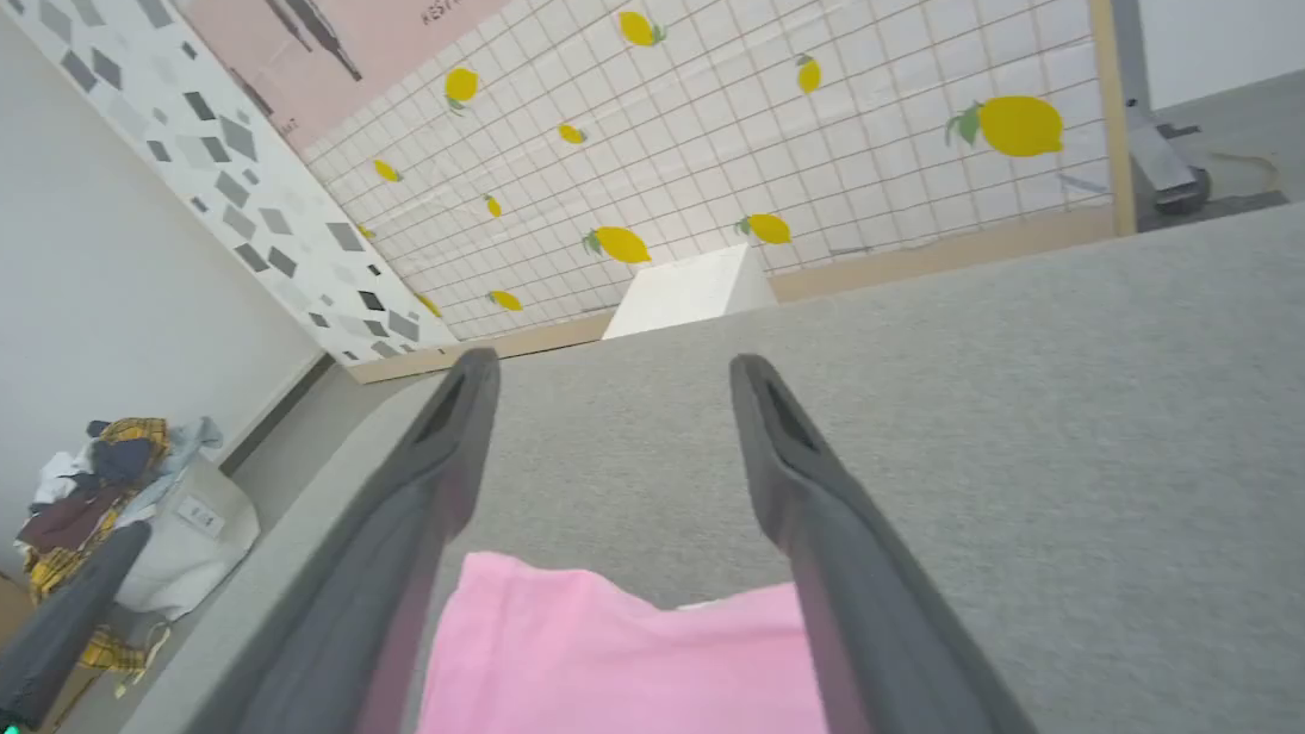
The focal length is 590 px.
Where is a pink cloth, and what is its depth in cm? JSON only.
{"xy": [571, 666], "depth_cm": 23.6}
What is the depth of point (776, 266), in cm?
94.9
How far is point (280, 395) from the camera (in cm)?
194.3
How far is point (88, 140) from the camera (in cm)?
157.4
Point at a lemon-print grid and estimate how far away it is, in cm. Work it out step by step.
Position in the image: (703, 154)
Endpoints: (316, 171), (1084, 7)
Size in the image = √((1084 - 316)² + (171 - 7)²) = 785 px
Physical size ≈ 124.8 cm
Depth = focal length · physical size / size in the image = 590 · 124.8 / 785 = 93.8 cm
